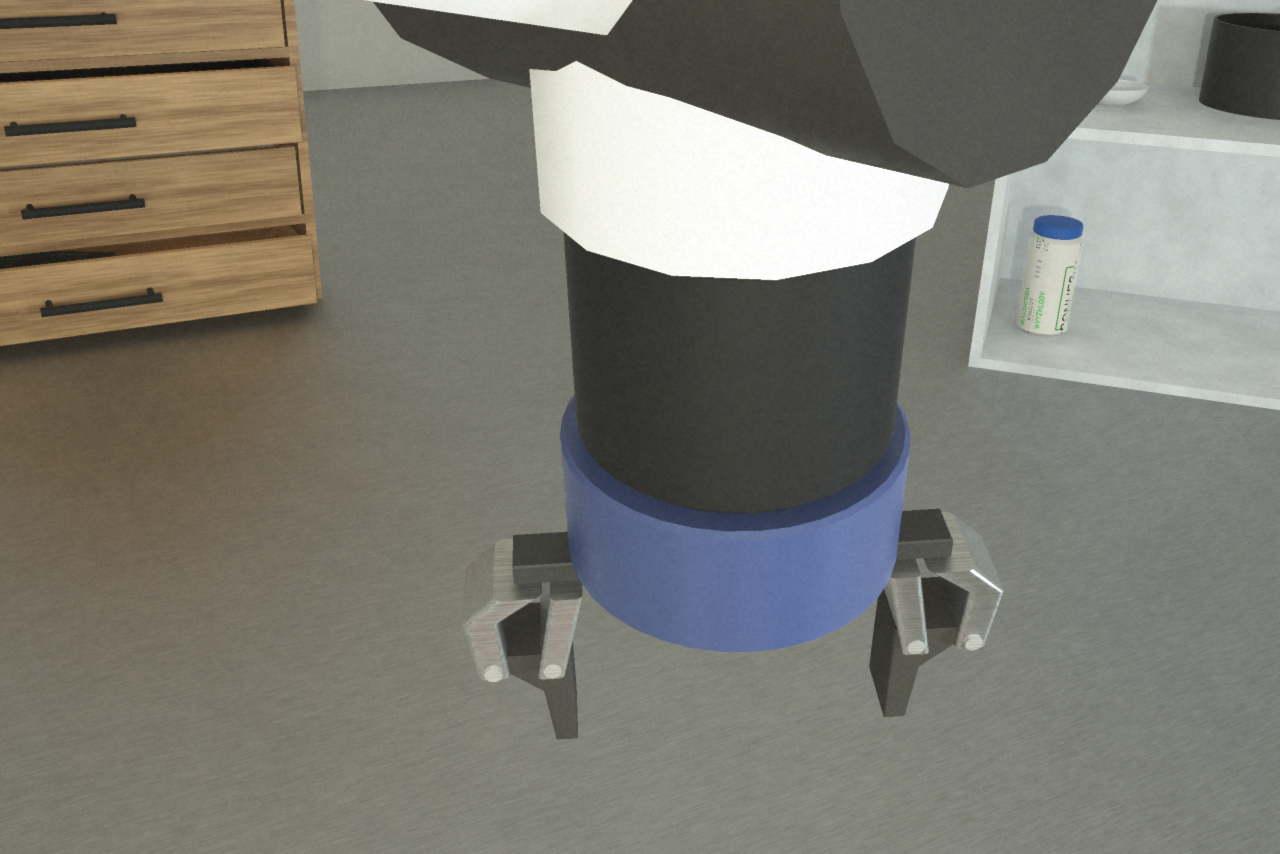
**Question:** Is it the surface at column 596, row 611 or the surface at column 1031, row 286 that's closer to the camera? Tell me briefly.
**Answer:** The surface at column 596, row 611 is nearer.

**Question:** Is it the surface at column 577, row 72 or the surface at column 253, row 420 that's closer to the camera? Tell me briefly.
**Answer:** The surface at column 577, row 72 is nearer.

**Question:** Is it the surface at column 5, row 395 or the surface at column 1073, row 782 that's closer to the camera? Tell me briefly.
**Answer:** The surface at column 1073, row 782 is nearer.

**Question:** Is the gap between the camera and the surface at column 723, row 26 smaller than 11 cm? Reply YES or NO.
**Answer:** NO

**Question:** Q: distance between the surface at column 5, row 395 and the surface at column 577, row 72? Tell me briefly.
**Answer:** About 134.9 cm.

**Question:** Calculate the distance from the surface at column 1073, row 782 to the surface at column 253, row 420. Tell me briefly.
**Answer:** The distance is about 88.8 cm.

